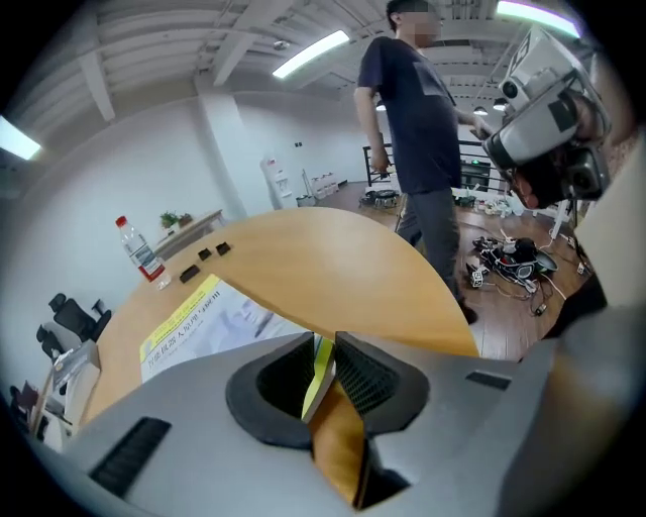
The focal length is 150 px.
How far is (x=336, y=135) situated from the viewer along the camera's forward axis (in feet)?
12.29

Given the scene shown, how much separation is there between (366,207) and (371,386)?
2737 mm

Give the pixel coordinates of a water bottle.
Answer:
(138,250)

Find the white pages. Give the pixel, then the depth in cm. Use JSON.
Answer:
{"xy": [201, 324], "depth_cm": 15.3}

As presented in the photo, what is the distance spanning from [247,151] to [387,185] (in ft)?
8.64

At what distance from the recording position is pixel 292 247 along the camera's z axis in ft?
0.96

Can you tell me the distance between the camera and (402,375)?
5.0 centimetres

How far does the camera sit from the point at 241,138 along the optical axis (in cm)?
191.5

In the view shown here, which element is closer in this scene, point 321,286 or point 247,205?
point 321,286

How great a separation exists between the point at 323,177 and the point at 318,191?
0.43 meters

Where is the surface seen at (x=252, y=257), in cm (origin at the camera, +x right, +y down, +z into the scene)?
(-14.7, 0.1, 29.8)

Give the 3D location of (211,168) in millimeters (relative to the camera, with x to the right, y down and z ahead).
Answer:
(-1760, -1405, 1862)

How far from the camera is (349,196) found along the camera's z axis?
330.4 centimetres

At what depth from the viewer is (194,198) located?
180.0cm

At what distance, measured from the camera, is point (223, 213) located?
222.6 centimetres

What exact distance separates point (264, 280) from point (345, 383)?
0.18 meters

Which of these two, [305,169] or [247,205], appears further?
[305,169]

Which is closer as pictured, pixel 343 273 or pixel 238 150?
pixel 343 273

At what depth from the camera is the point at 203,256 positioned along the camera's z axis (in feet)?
1.20
